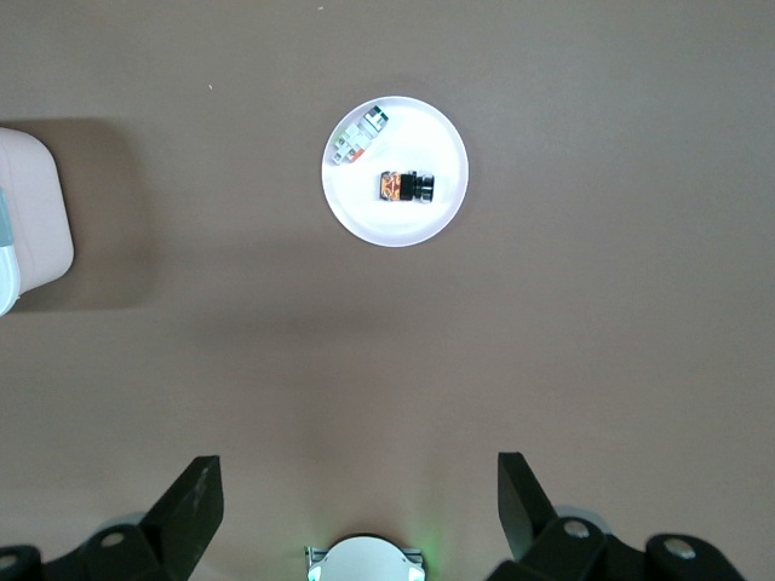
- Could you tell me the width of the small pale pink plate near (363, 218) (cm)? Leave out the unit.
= 18.5
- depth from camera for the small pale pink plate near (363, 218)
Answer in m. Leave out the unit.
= 0.618
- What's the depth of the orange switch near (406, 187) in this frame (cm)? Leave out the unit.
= 58.2
